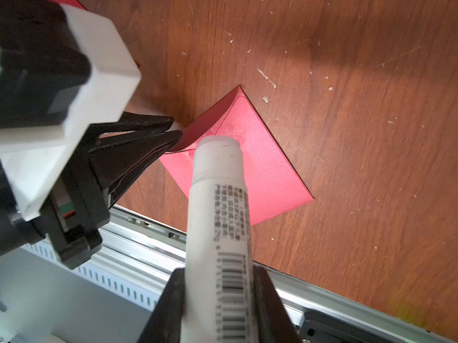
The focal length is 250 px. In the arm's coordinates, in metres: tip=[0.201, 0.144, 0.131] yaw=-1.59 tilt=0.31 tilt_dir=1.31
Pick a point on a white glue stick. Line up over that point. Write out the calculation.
White glue stick: at (218, 322)
Where the gripper would land: (267, 152)
Gap right in the picture ≈ 0.005 m, ignoring height (the point only appears left of the landing spot because of the viewpoint)
Gap up in the picture ≈ 0.011 m, ignoring height (the point only appears below the landing spot because of the viewpoint)
Picture right, in the arm's axes = (cos(yaw), sin(yaw)) = (cos(-1.59), sin(-1.59)) = (-0.019, -1.000)
Picture up, in the arm's axes = (-sin(yaw), cos(yaw)) = (1.000, -0.019)
Move = gap right × picture right + gap up × picture up = 0.005 × (-0.019, -1.000) + 0.011 × (1.000, -0.019) = (0.011, -0.005) m
Target = tip + move = (0.201, 0.144) + (0.011, -0.005) = (0.212, 0.139) m
Distance to move = √(0.011² + (-0.005)²) = 0.012 m
Lined up before moving (within 0.02 m)? 0.012 < 0.02, so yes
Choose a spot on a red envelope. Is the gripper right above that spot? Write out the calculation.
Red envelope: at (276, 188)
Where the gripper would land: (267, 152)
Gap right in the picture ≈ 0.011 m
Gap up in the picture ≈ -0.031 m
Picture right, in the arm's axes = (cos(yaw), sin(yaw)) = (cos(-1.59), sin(-1.59)) = (-0.019, -1.000)
Picture up, in the arm's axes = (-sin(yaw), cos(yaw)) = (1.000, -0.019)
Move = gap right × picture right + gap up × picture up = 0.011 × (-0.019, -1.000) + (-0.031) × (1.000, -0.019) = (-0.031, -0.010) m
Target = tip + move = (0.201, 0.144) + (-0.031, -0.010) = (0.170, 0.134) m
Distance to move = √((-0.031)² + (-0.010)²) = 0.033 m
Lined up (within 0.02 m)? 0.033 ≥ 0.02, so no
